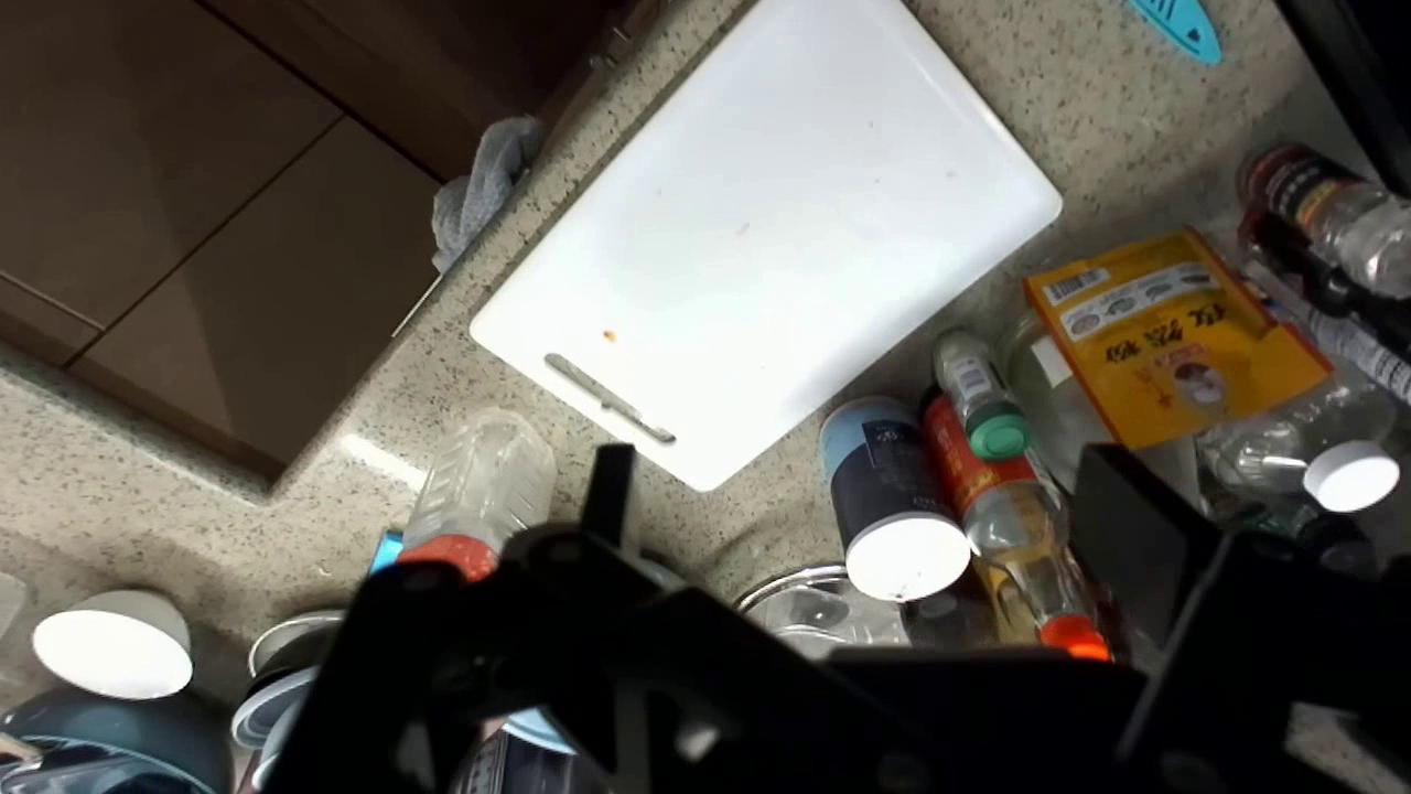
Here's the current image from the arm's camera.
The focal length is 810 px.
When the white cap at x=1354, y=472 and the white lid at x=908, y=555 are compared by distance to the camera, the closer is the white cap.
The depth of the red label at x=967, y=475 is 57 cm.
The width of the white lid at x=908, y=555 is 9 cm.
